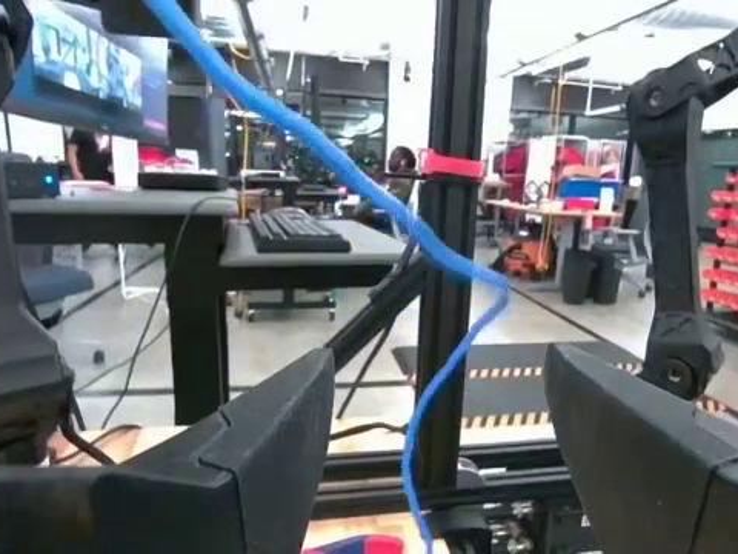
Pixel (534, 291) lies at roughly 4.3 m from the camera.
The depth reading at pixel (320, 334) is 3.2 m.
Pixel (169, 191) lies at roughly 1.0 m from the camera.
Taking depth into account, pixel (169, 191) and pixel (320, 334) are 2.2 m apart.
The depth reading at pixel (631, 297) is 4.3 m.
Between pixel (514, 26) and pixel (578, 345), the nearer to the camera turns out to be pixel (578, 345).
